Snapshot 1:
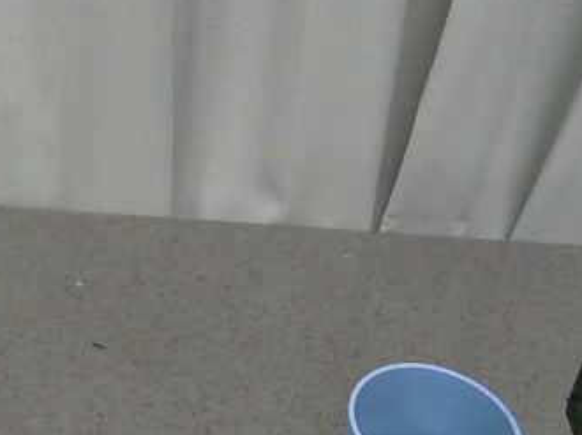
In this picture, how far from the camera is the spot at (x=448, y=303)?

59.3 cm.

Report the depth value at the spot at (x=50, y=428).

41.7 cm.

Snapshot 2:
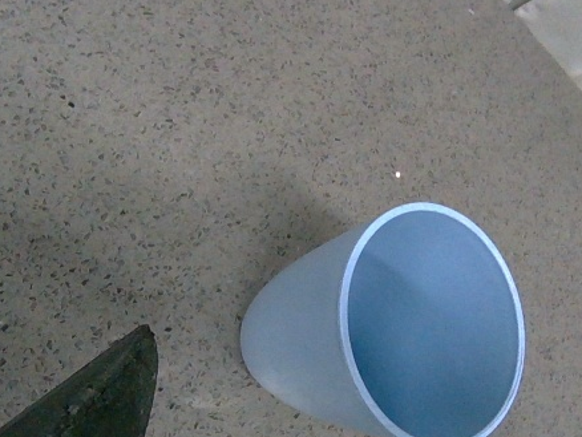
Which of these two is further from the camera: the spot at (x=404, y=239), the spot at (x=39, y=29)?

The spot at (x=39, y=29).

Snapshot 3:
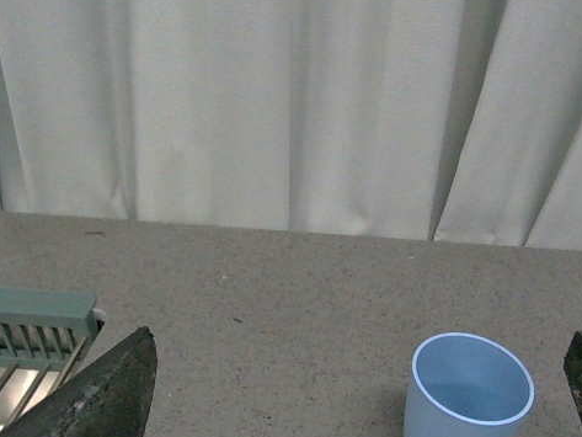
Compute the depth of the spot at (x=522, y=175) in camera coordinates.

61.2 cm.

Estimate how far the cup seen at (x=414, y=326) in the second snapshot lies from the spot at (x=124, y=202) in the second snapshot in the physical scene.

13.2 cm.

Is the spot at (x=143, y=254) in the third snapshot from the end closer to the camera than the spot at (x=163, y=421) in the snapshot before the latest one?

No.

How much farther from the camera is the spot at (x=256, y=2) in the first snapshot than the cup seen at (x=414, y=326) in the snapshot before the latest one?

34.6 cm.

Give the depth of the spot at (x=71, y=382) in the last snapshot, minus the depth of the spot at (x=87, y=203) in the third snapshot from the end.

-56.6 cm.

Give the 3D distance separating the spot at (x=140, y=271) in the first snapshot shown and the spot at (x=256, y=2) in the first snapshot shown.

23.5 cm.

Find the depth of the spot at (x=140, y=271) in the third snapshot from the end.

57.2 cm.

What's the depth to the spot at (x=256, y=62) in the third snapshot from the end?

58.6 cm.

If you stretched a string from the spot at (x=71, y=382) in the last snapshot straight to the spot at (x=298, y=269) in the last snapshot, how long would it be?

50.8 cm.

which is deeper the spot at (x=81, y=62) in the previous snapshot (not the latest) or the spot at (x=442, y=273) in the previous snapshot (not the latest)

The spot at (x=81, y=62) in the previous snapshot (not the latest).

